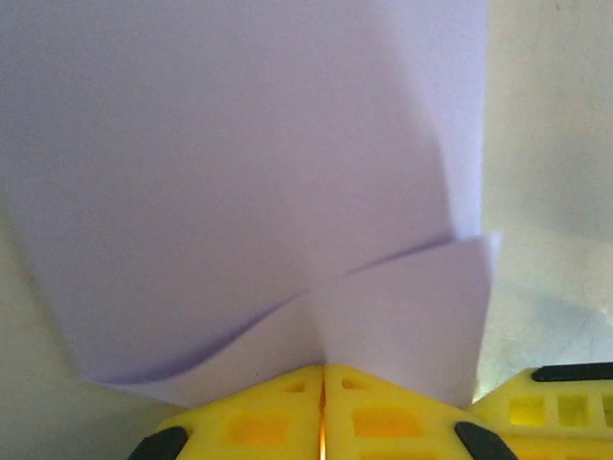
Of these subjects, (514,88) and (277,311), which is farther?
(514,88)

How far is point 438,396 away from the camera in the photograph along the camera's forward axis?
122mm

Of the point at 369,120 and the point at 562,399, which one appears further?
the point at 562,399

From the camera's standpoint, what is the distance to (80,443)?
0.220 feet

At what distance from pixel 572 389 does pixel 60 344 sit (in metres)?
0.128

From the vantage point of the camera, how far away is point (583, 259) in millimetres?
155

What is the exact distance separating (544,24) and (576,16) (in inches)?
0.65

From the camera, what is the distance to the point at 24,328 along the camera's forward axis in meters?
0.059

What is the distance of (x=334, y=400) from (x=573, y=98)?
0.388 feet

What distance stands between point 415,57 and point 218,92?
45 mm

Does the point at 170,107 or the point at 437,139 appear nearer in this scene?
the point at 170,107

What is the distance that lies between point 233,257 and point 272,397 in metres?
0.027

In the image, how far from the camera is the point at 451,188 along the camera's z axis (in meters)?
0.102

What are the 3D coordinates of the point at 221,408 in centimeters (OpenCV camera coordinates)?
(-1.5, 3.1, 6.9)

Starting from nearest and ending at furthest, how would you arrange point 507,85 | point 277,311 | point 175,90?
point 175,90 < point 277,311 < point 507,85

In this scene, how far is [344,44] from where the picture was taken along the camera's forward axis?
76 mm

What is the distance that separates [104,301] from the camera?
64mm

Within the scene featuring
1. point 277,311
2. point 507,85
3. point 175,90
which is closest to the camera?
point 175,90

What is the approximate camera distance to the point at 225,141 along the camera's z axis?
0.068m

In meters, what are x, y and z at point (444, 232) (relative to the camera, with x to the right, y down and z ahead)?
(0.037, 0.001, 0.105)

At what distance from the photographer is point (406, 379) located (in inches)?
4.39

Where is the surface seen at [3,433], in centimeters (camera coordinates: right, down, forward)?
(-4.6, 3.1, 6.0)

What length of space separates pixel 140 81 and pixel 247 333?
0.160 feet
